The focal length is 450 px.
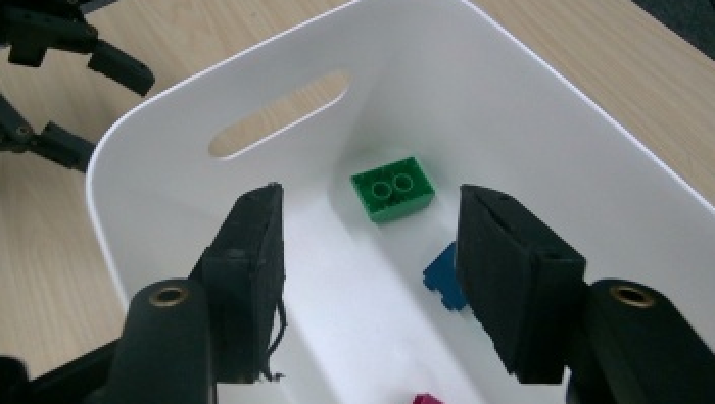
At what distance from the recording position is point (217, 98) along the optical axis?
0.633 ft

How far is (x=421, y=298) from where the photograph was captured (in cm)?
28.7

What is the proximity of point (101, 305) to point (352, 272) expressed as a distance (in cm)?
16.7

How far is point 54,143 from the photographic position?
0.233 metres

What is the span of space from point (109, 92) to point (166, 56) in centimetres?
5.7

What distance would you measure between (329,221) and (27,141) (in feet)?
0.599

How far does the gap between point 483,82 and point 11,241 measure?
0.328m

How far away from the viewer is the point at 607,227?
7.95 inches

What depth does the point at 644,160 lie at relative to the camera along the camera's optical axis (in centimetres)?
16.8

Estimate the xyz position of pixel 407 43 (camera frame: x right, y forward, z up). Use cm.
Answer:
(2.6, 23.0, 8.2)

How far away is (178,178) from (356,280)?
0.432 feet

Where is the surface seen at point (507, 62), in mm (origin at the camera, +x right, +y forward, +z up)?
(66, 196, 61)

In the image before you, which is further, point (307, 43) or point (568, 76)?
point (568, 76)

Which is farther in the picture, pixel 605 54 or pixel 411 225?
pixel 605 54

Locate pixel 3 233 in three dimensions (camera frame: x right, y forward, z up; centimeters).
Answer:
(-25.4, 30.2, -2.3)

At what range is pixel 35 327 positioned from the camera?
27.6cm

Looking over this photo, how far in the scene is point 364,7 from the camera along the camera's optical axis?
7.96 inches

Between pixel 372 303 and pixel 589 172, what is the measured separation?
14.9 cm

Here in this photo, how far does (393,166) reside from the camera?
298 millimetres

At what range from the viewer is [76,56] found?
14.63 inches

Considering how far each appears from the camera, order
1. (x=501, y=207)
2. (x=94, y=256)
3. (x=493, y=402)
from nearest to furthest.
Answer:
(x=501, y=207) < (x=493, y=402) < (x=94, y=256)

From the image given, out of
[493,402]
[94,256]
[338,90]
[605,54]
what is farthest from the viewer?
[605,54]

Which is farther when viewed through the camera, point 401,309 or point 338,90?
point 338,90
